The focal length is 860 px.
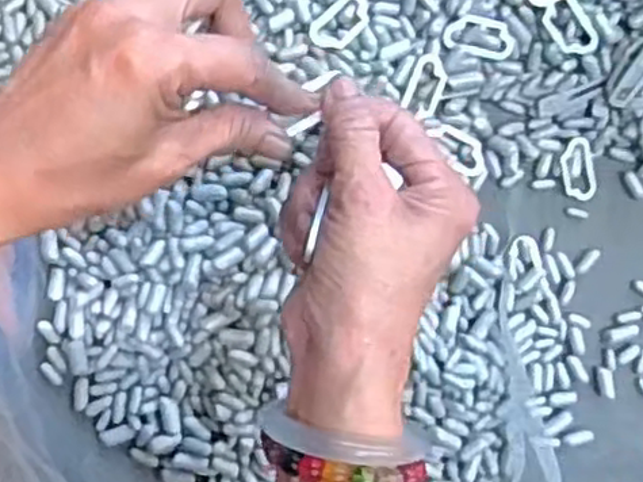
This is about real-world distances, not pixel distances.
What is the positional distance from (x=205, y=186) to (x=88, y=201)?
0.171 meters

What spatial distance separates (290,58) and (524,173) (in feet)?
0.511

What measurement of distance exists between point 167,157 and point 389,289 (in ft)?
0.300

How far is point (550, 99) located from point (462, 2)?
0.262 feet

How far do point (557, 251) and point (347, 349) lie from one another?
0.244m

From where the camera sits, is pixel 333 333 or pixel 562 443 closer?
pixel 333 333

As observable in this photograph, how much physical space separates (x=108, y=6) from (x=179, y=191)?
7.26 inches

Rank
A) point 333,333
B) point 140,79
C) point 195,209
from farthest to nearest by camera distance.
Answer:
point 195,209 → point 333,333 → point 140,79

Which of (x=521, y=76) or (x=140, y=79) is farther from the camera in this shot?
(x=521, y=76)

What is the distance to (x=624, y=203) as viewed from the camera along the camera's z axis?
0.520 metres

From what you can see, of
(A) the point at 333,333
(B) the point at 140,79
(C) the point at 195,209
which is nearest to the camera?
(B) the point at 140,79

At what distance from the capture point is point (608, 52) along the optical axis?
1.575 ft

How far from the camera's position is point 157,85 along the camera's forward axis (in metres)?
0.273

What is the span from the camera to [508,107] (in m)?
0.502

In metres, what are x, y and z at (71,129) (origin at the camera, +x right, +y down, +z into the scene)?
(-0.081, -0.036, 0.273)

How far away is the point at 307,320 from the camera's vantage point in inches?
12.78

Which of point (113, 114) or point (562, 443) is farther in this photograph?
point (562, 443)

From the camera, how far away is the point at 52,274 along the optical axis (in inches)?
17.98

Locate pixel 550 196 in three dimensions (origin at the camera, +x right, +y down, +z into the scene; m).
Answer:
(0.134, -0.026, 0.515)

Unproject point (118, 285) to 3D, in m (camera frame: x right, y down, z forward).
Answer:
(-0.109, 0.024, 0.457)

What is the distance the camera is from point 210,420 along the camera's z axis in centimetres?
48.1

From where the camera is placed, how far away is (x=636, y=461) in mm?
529

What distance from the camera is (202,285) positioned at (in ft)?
1.513
